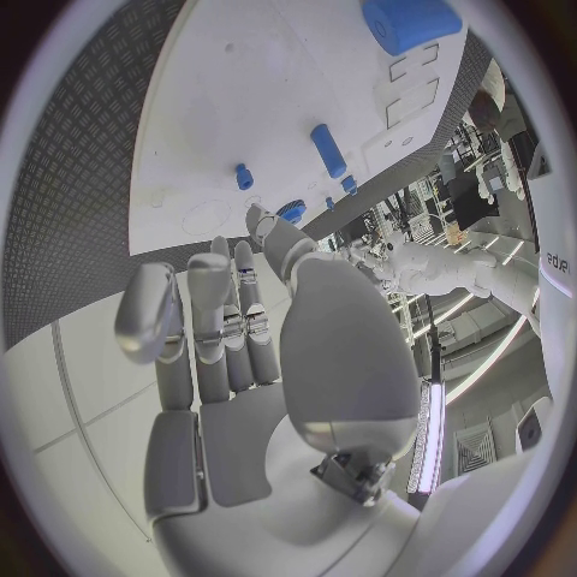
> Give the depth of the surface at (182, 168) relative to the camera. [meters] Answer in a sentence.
The range from the camera to the surface at (182, 168) is 0.095 meters.
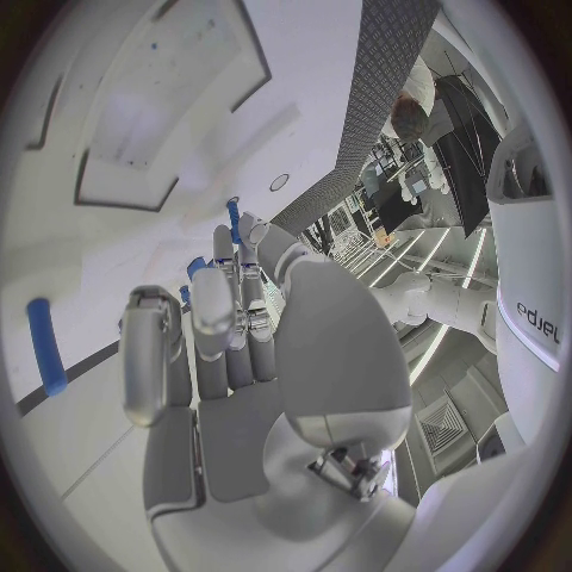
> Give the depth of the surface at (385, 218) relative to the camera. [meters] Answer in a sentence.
The range from the camera to the surface at (385, 218) is 2.660 meters.
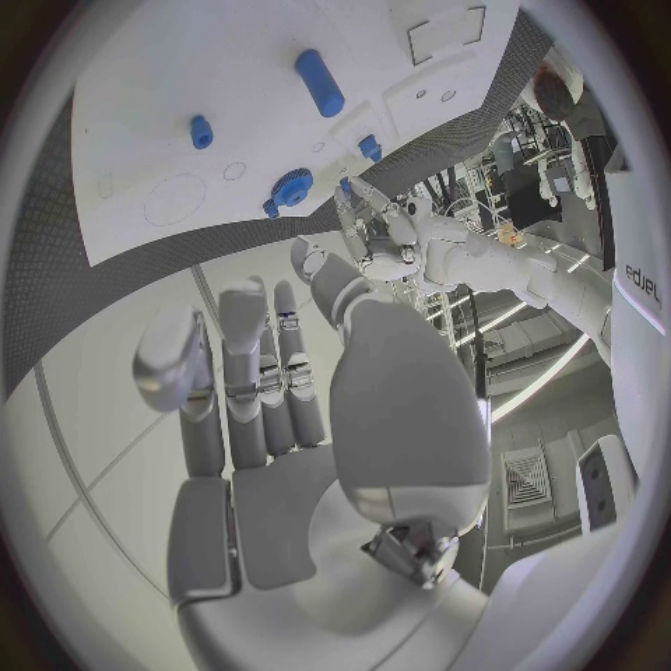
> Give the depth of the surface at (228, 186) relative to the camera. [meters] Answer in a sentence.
The range from the camera to the surface at (228, 186) is 0.161 meters.
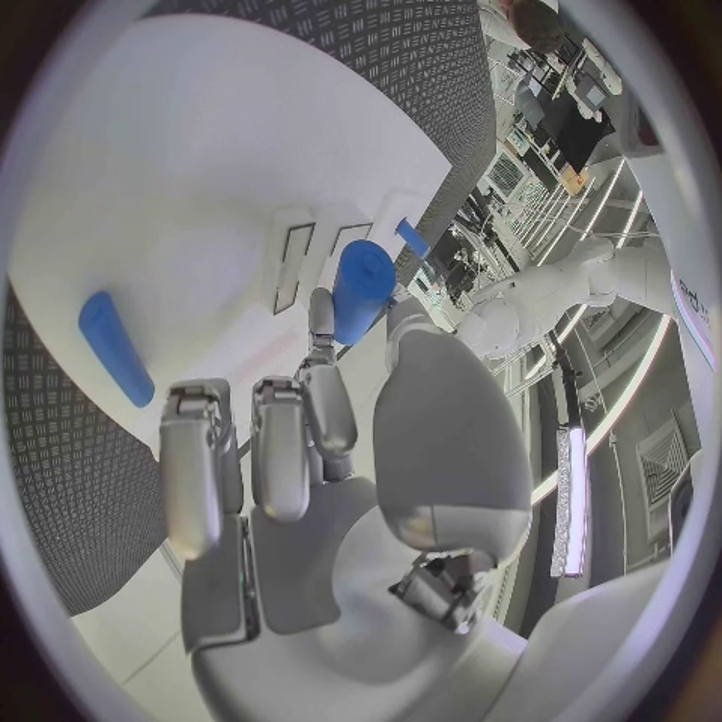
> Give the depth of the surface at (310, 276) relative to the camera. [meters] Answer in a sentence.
The range from the camera to the surface at (310, 276) is 0.135 meters.
